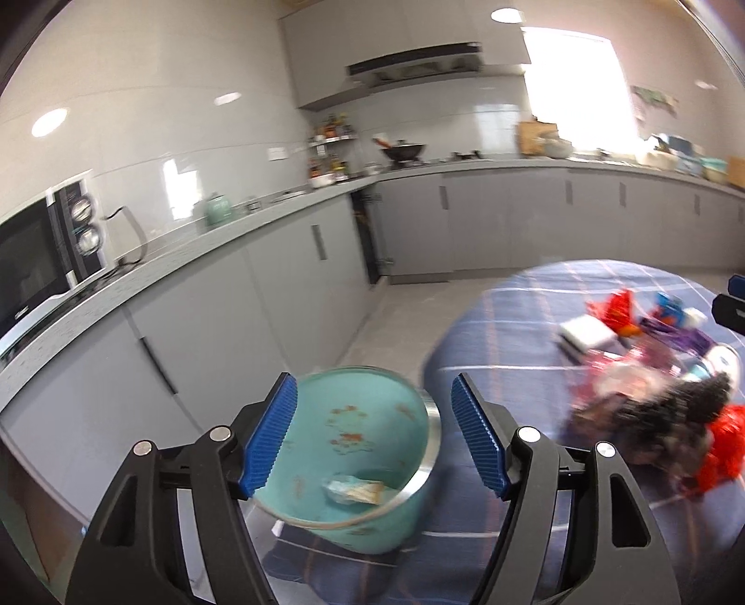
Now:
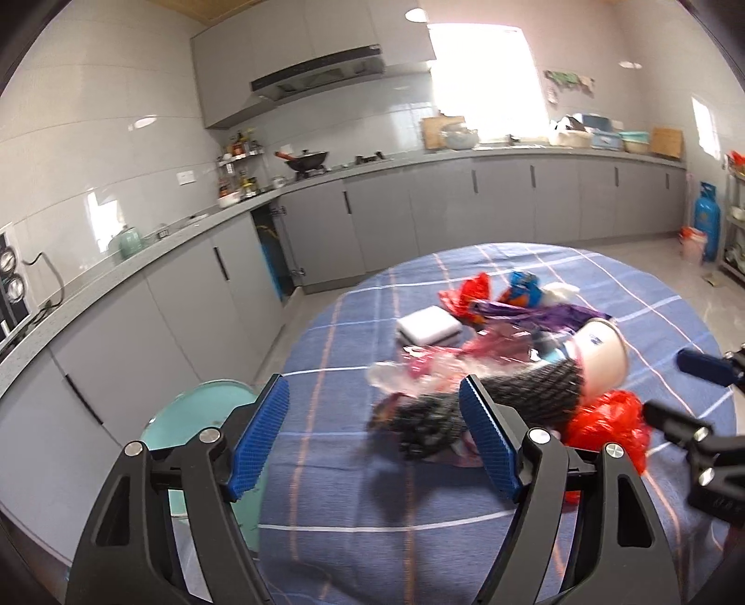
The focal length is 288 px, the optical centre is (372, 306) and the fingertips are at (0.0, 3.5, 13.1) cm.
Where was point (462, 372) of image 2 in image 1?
[643, 380]
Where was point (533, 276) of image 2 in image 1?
[677, 299]
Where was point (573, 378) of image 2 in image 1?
[725, 388]
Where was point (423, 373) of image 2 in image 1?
[609, 378]
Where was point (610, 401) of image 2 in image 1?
[734, 411]
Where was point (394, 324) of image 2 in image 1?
[551, 328]
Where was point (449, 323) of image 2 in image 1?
[607, 333]
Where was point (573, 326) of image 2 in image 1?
[694, 348]
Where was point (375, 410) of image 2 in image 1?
[580, 410]
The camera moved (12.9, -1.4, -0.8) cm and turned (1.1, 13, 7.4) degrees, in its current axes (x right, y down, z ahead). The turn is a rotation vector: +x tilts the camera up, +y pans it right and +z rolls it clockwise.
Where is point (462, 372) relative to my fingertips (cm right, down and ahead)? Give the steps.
In image 1: (643, 380)
Lens distortion: too large to triangulate
Depth ≈ 21.5 cm
Right of the camera ≈ 7.0 cm
Down from the camera ≈ 5.2 cm
From the fingertips = (right, down, depth) − fingertips = (7.0, 5.2, 21.5) − (0.0, 3.5, 13.1) = (7.0, 1.7, 8.4) cm
If I closed now, would that point be between the fingertips? no
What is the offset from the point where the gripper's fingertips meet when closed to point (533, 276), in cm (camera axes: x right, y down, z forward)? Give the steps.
In image 1: (677, 299)
Lens distortion: too large to triangulate
Depth ≈ 26.1 cm
Right of the camera ≈ 16.5 cm
Down from the camera ≈ -3.1 cm
From the fingertips = (right, down, depth) − fingertips = (16.5, -3.1, 26.1) − (0.0, 3.5, 13.1) = (16.5, -6.6, 13.0) cm
If I closed now, would that point be between the fingertips? no
